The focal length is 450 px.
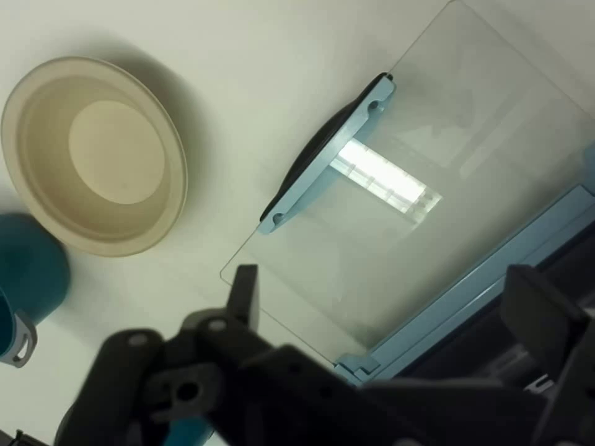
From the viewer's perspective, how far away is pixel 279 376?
89mm

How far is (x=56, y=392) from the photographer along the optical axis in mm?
515

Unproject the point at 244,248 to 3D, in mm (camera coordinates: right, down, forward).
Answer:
(-46, 22, 394)

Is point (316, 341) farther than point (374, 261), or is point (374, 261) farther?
point (316, 341)

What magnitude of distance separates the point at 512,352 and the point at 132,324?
347mm

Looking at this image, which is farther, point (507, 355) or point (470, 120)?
point (507, 355)

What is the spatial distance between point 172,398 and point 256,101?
27.0 centimetres

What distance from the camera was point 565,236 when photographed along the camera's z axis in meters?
0.290

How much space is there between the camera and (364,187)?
35.2 centimetres

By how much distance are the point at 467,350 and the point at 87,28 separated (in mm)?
388

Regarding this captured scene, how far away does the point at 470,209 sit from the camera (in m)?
0.342

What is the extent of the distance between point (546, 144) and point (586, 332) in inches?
9.39

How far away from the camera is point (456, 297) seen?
325mm

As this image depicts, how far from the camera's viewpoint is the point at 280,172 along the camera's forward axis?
0.362 m

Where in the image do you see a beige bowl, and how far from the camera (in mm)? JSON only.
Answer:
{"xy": [116, 152], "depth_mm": 384}

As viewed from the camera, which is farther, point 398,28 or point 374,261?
point 374,261

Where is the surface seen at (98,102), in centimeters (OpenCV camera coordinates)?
(-16.3, -9.9, 37.0)

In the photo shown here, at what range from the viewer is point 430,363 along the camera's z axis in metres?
0.366
